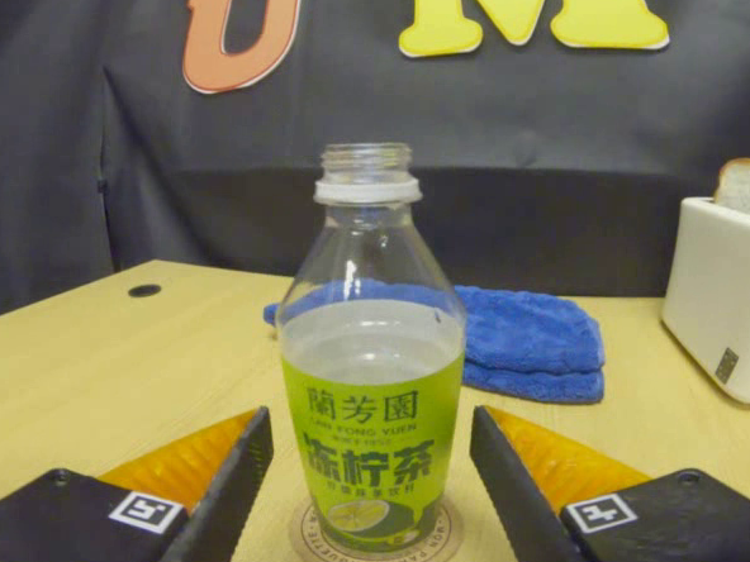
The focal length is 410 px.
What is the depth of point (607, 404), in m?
0.257
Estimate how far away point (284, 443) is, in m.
0.240
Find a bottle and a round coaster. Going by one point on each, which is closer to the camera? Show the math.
Bottle: at (370, 310), depth ~ 11.0 cm
Round coaster: at (308, 538), depth ~ 15.4 cm
Depths: 11.0 < 15.4
Closer: bottle
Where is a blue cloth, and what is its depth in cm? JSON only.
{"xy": [533, 348], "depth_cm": 30.4}
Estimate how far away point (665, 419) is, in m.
0.219
